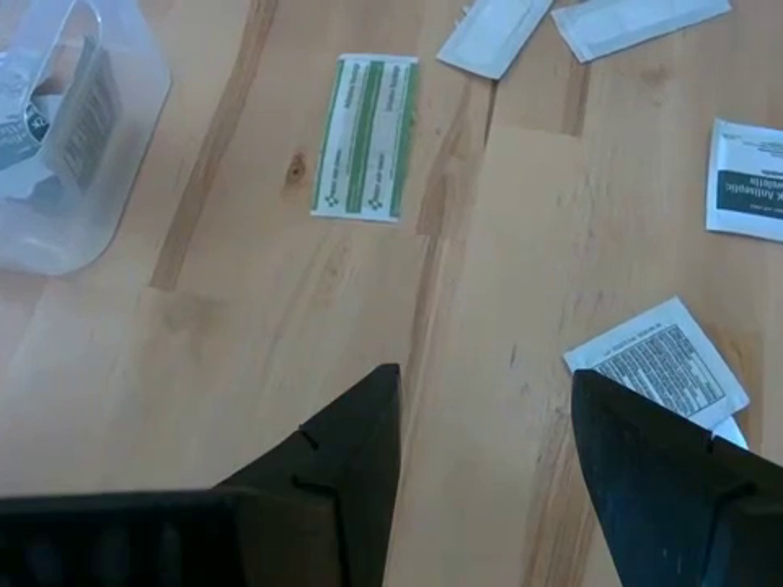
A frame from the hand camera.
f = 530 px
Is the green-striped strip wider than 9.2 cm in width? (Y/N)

N

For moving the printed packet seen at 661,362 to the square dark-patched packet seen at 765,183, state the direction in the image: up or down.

up

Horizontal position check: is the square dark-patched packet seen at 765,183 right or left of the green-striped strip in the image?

right

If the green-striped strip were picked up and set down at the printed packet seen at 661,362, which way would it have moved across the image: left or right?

right

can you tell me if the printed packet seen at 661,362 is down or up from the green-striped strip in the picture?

down

